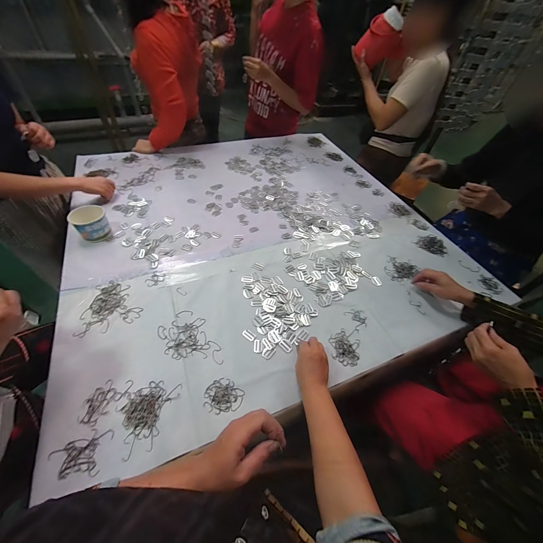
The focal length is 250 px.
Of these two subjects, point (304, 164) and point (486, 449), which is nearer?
point (486, 449)

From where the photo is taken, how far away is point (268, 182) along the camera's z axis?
43.03 inches

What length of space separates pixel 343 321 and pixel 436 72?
116.1cm

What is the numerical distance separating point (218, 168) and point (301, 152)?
0.462m

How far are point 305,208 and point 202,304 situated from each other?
563mm

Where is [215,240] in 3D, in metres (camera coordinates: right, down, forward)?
(-0.183, -0.102, 0.826)

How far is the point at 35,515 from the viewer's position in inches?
8.05

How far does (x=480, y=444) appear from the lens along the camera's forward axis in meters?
0.530

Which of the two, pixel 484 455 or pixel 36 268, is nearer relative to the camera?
pixel 484 455

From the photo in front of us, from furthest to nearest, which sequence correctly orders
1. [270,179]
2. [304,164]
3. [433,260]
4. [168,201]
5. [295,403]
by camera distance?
1. [304,164]
2. [270,179]
3. [168,201]
4. [433,260]
5. [295,403]

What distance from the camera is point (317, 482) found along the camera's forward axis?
14.56 inches

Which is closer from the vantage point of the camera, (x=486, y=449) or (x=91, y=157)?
(x=486, y=449)

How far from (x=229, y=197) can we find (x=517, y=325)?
0.956 metres

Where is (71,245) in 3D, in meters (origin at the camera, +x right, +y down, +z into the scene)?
(-0.611, -0.080, 0.764)

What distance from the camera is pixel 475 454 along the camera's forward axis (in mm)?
536

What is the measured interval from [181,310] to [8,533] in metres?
0.470

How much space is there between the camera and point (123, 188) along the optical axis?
976 mm

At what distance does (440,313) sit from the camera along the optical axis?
2.276ft

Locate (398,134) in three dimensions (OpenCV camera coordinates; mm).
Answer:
(665, -717, 1314)

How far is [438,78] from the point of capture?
107.5 centimetres

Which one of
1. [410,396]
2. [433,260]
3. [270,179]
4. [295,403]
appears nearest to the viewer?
[295,403]

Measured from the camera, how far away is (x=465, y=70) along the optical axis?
1472 millimetres

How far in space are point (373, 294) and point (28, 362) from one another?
965mm
